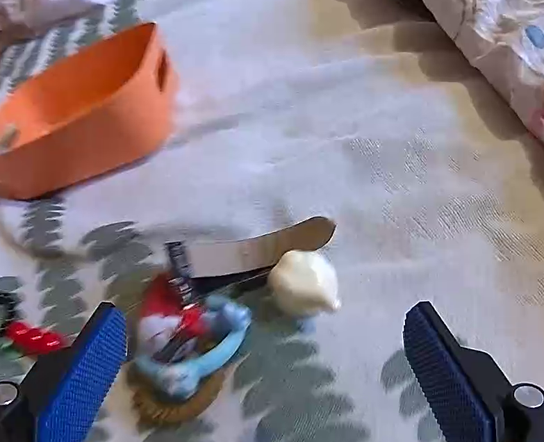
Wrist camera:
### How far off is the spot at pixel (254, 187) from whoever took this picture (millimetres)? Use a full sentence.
The spot at pixel (254, 187) has a depth from the camera of 287 millimetres.

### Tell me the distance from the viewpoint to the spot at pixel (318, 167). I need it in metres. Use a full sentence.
The z-distance from the camera to the spot at pixel (318, 167) is 0.285 metres.

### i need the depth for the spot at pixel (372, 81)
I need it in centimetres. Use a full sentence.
In camera coordinates, the spot at pixel (372, 81) has a depth of 33.4 centimetres.

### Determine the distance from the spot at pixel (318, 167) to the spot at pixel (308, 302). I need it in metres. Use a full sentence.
A string stretched from the spot at pixel (318, 167) to the spot at pixel (308, 302) would measure 0.112 metres.

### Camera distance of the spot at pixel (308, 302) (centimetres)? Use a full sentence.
The spot at pixel (308, 302) appears at a camera distance of 20.2 centimetres.

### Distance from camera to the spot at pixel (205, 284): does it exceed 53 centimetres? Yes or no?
no

